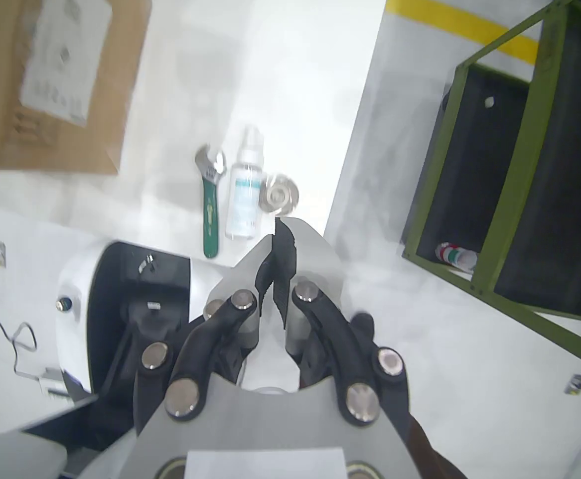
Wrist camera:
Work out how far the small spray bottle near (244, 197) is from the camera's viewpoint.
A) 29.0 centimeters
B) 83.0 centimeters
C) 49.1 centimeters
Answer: A)
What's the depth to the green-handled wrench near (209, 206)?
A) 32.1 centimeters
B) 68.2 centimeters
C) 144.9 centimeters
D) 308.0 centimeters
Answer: A)
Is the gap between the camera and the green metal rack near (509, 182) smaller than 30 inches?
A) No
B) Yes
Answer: B)
